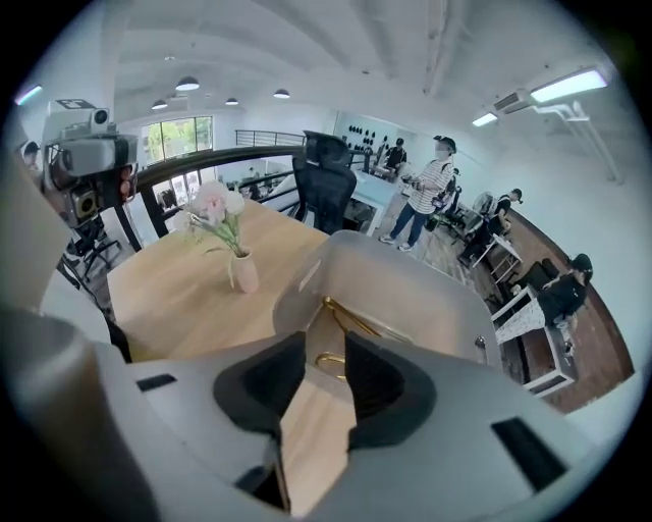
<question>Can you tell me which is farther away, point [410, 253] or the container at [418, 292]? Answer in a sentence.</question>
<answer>I think point [410, 253].</answer>
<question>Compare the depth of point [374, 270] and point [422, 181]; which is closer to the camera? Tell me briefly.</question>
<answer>Looks like point [374, 270].</answer>
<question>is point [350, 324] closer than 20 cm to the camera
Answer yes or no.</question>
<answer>No.</answer>
